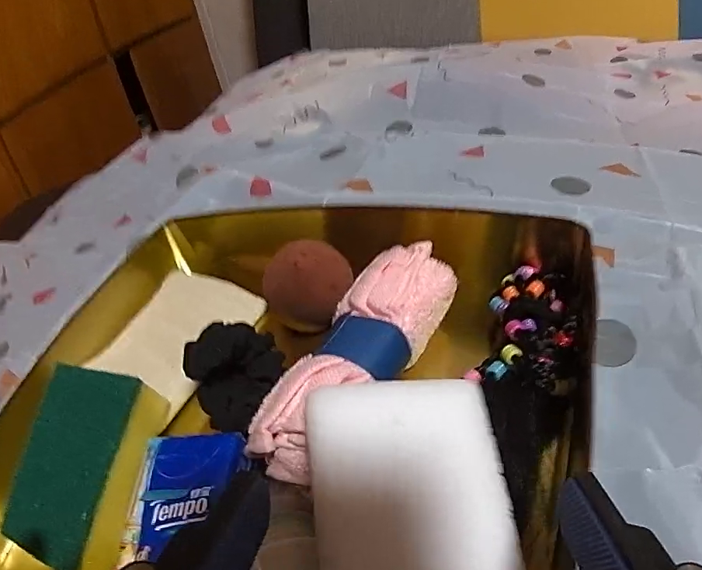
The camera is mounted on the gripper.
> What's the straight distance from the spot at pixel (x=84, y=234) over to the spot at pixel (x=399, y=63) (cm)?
48.0 centimeters
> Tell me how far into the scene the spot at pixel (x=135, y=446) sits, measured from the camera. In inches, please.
7.7 inches
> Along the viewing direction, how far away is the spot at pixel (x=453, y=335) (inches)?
9.6 inches
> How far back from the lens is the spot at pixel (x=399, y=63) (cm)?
64.8 centimeters
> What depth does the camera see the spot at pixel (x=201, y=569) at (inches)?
2.9 inches
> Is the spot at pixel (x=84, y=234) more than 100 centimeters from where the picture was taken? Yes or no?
no
